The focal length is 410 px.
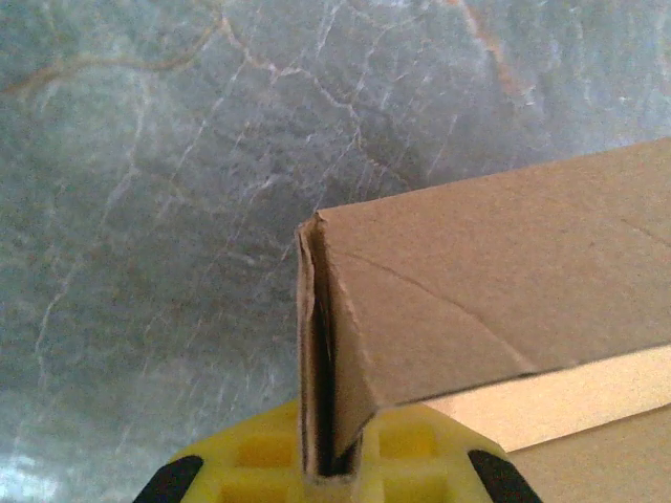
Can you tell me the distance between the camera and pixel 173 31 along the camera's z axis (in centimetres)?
7.6

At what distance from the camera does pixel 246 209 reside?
0.320ft

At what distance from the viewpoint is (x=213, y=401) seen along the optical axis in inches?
4.33

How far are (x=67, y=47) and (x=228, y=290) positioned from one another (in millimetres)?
58

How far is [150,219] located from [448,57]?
9.6 cm

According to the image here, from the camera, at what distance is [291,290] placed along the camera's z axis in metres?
0.114

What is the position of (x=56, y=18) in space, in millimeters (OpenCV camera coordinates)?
(-44, -37, 65)

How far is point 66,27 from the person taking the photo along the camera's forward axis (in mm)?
66

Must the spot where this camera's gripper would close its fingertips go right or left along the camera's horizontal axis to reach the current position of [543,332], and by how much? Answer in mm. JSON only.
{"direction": "right", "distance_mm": 26}

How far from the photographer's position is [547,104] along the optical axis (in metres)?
0.166

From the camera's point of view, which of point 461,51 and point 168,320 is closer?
point 168,320

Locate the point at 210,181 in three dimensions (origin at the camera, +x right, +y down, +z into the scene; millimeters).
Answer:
(-26, -15, 90)

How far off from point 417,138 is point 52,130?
0.094 m

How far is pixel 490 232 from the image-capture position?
0.069 meters

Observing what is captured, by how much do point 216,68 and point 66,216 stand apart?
4.0 cm

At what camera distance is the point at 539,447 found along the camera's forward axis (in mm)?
162

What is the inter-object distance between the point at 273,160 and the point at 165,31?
0.111 ft

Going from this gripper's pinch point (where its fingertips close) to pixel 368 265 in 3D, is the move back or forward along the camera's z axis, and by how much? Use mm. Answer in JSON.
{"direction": "back", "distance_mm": 29}

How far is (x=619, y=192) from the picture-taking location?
0.077 meters

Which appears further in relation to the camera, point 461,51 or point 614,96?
point 614,96

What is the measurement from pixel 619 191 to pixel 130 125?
9.2cm

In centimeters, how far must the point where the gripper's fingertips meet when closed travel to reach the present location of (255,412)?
3.8

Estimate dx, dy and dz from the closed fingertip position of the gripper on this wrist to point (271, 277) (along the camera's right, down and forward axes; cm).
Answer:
(-1.7, -2.8, 1.5)

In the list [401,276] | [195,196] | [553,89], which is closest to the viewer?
[401,276]

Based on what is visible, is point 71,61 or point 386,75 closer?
point 71,61

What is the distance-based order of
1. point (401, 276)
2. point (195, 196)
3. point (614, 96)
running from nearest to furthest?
point (401, 276) → point (195, 196) → point (614, 96)

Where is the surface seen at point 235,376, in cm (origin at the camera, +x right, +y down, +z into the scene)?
(-2.6, 3.4, 11.2)
